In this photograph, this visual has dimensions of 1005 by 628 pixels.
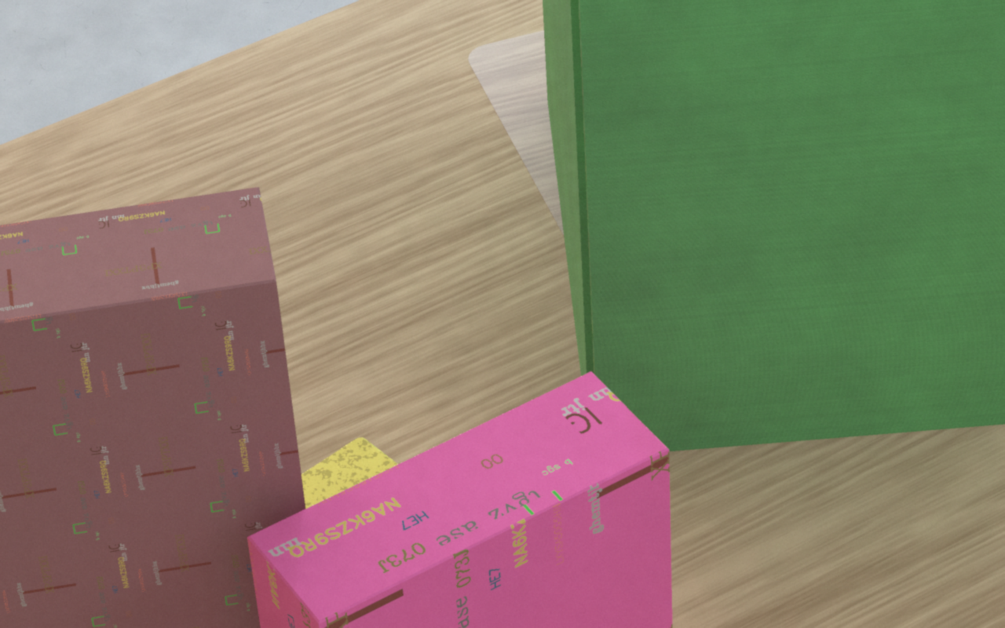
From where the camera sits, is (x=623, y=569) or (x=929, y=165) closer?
(x=623, y=569)

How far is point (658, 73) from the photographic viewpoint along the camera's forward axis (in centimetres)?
139.5

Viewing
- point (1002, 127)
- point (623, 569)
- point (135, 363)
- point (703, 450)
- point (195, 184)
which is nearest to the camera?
point (135, 363)

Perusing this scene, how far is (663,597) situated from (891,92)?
25.3 centimetres

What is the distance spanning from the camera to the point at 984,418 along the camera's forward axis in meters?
1.550

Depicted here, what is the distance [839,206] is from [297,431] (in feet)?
0.987

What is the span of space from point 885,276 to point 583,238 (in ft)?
0.467

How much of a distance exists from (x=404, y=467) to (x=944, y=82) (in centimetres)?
31.5

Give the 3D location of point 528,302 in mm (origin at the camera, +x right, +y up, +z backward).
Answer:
(13, 6, -1636)

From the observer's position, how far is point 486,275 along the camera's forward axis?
1654 millimetres

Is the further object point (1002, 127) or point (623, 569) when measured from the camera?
point (1002, 127)

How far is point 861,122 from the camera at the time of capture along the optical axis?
4.661 ft

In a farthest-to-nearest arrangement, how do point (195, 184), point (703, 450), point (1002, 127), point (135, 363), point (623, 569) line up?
point (195, 184) → point (703, 450) → point (1002, 127) → point (623, 569) → point (135, 363)

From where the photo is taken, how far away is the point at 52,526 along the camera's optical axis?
1.255m

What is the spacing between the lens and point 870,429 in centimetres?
155.0

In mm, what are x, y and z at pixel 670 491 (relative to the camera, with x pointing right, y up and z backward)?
(81, -85, -1532)

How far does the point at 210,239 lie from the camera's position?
1.210m

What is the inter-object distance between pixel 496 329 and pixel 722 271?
18.3 cm

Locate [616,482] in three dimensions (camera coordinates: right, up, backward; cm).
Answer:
(4.5, -6.7, -126.8)

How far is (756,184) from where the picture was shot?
1441 millimetres

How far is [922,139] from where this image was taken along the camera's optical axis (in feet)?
4.691

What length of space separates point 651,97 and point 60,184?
443 millimetres
